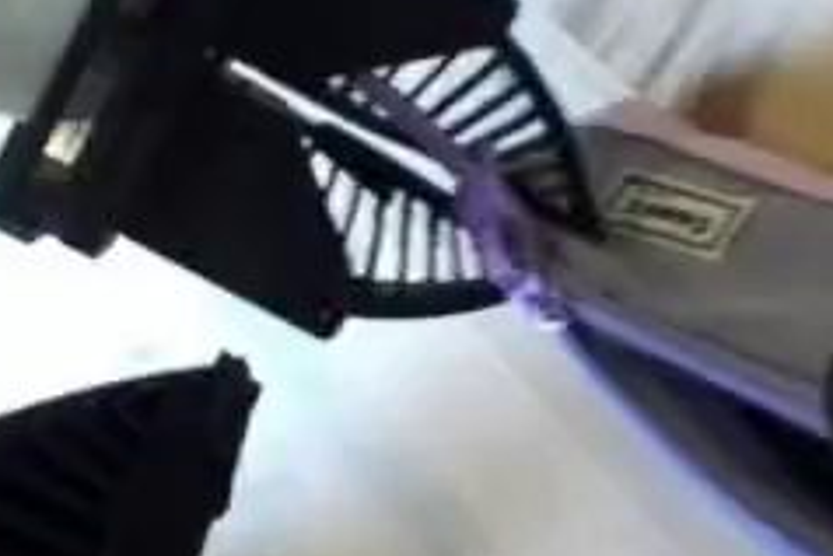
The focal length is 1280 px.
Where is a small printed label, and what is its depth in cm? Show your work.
Position in the image: (670, 211)
Endpoints: (609, 199), (735, 230)
Apparent size = sqrt((735 - 609)**2 + (230 - 199)**2) = 130 px
Physical size ~ 3.2 cm
Depth = focal length * physical size / apparent size = 1280 * 3.2 / 130 = 31.5 cm
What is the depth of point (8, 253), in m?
0.55
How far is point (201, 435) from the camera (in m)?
0.17
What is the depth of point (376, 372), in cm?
43.9
